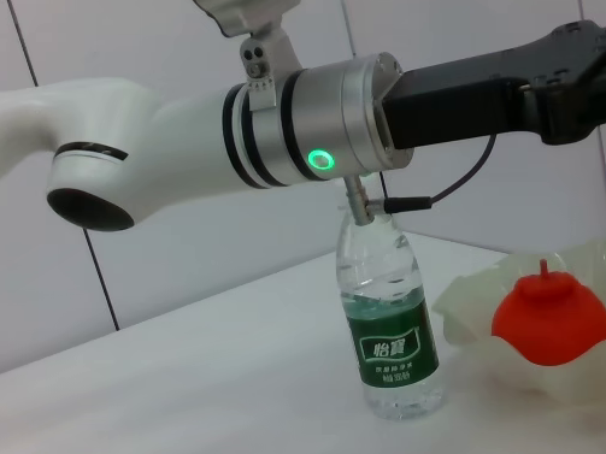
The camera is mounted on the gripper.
The spot at x=354, y=76 or the orange at x=551, y=319: which one is farther away from the camera?

orange at x=551, y=319

In the actual world, the bottle at x=392, y=322 is how far from the orange at x=551, y=319 in mm? No need to be exact. Just the number.

114

Distance of the bottle at x=392, y=322 from the lens in mm? No need to be exact. Just the number.

498

Depth reading at the fruit plate at x=469, y=296 in mm? No need to be exact. Just the number.

596

Is the separation between the spot at x=435, y=239 and the camera under 460 millimetres? Write 1 for yes and 0 for no.

0

